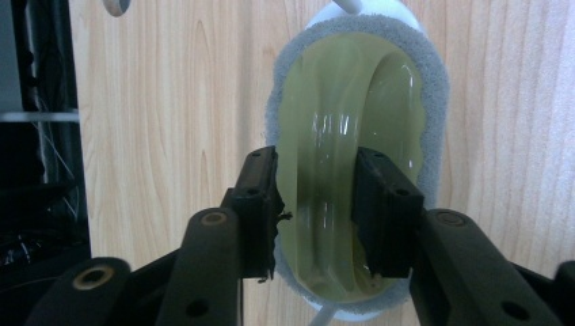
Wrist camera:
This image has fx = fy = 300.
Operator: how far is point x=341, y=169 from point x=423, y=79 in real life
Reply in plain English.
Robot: The Euclidean distance from point x=423, y=79 to point x=341, y=169 measures 0.047 metres.
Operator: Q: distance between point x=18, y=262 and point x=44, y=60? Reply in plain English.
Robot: The 3D distance between point x=18, y=262 and point x=44, y=60 comes to 0.922 metres.
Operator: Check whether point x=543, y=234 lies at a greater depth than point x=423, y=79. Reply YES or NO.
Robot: YES
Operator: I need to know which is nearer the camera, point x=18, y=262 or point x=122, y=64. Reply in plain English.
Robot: Of point x=18, y=262 and point x=122, y=64, the shallower in depth is point x=122, y=64.
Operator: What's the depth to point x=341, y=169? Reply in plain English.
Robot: The estimated depth of point x=341, y=169 from the camera is 0.097 metres.
